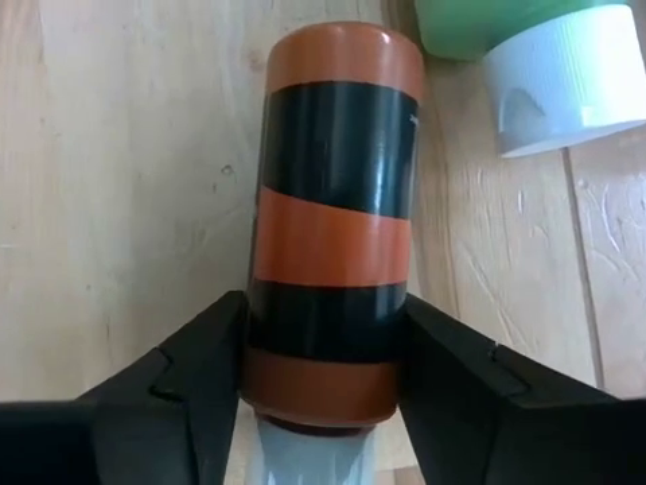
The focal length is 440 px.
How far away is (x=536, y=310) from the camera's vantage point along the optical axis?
4.63 inches

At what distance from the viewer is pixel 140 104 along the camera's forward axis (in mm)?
102

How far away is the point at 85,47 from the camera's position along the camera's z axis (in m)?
0.099

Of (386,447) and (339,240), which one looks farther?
(386,447)

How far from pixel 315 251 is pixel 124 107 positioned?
61mm

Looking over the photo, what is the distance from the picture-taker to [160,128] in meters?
0.103

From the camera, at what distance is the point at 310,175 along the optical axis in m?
0.082

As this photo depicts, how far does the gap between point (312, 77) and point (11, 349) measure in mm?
94

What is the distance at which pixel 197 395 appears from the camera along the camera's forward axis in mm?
63

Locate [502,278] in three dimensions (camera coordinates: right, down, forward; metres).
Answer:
(0.045, 0.009, 0.116)

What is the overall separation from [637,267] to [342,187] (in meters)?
0.090

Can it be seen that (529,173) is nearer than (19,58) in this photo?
No

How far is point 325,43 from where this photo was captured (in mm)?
81

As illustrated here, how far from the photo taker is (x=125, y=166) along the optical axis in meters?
0.102

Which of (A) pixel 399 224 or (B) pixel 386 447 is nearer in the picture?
(A) pixel 399 224

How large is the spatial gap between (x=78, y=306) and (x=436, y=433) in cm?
8.3

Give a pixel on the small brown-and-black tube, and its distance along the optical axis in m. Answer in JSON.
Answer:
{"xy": [330, 217], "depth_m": 0.081}

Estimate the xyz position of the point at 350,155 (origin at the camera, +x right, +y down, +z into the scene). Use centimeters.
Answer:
(0.5, -1.6, 8.2)
